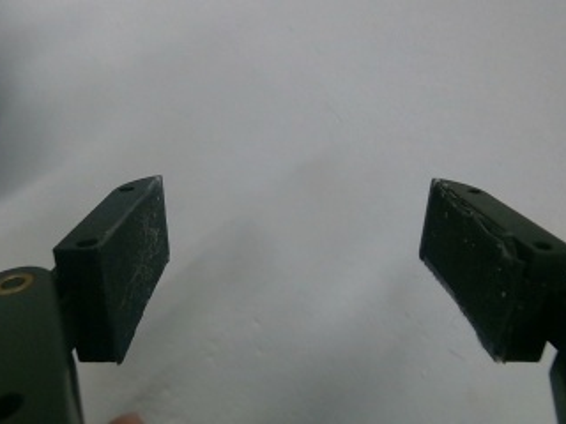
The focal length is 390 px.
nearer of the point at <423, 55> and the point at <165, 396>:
point at <165, 396>
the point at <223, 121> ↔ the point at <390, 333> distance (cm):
11
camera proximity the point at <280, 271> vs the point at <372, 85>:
point at <280, 271>
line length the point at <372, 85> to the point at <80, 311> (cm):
15
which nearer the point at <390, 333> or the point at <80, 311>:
point at <80, 311>
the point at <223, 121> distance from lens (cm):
16
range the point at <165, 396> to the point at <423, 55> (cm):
18
